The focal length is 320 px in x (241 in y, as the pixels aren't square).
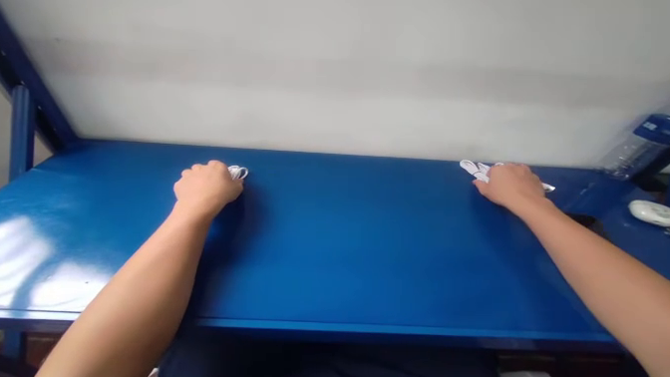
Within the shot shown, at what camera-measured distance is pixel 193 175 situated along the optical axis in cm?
45.3

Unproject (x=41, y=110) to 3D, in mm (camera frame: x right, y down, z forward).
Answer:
(-525, -186, 539)

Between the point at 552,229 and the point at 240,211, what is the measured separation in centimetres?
43.1

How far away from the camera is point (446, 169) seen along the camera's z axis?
61.1cm

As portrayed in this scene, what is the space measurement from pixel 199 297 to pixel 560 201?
0.744 meters

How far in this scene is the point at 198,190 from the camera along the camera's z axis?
410 mm

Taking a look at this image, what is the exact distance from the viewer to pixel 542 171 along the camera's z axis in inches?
26.53

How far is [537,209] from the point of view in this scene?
1.462 ft

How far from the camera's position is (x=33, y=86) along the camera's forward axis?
19.92 inches

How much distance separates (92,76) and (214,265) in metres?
0.445

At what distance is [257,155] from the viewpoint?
0.622 meters

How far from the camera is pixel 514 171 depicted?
0.497 metres

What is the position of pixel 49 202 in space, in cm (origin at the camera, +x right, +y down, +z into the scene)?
(-44.0, 2.6, 48.6)

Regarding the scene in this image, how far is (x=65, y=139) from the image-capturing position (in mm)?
591

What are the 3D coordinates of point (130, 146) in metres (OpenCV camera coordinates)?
(-0.415, -0.115, 0.626)
